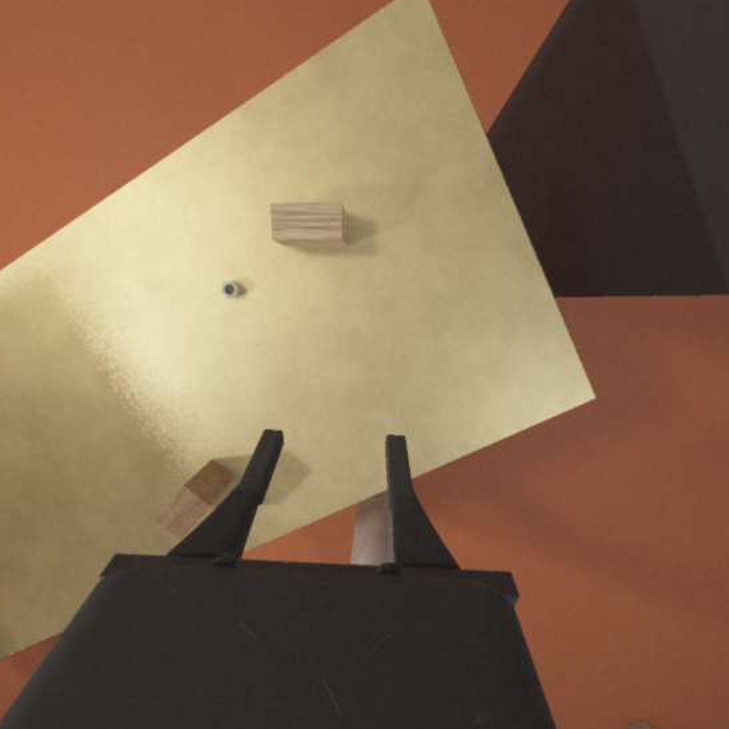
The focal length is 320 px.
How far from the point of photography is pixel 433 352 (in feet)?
1.324

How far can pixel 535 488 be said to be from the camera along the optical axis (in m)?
1.397

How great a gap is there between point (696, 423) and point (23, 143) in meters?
2.882

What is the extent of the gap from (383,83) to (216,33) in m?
1.280

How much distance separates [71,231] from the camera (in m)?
0.400

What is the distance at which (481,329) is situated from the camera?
39.5cm

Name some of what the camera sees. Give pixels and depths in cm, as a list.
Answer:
- nut [227, 292]: 39.8 cm
- block [308, 224]: 34.2 cm

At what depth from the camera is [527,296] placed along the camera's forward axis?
15.12 inches

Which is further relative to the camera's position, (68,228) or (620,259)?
(620,259)

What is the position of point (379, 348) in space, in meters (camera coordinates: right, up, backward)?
(0.020, 0.020, -0.407)

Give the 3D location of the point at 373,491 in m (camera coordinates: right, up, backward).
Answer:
(0.014, -0.177, -0.446)

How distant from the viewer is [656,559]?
4.688ft

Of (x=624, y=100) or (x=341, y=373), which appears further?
(x=624, y=100)

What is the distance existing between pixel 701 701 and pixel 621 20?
2.725m

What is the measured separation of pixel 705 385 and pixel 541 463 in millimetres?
686

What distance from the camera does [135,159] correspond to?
1229 mm

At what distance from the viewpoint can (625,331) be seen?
124.7 centimetres

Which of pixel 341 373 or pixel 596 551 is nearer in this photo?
pixel 341 373
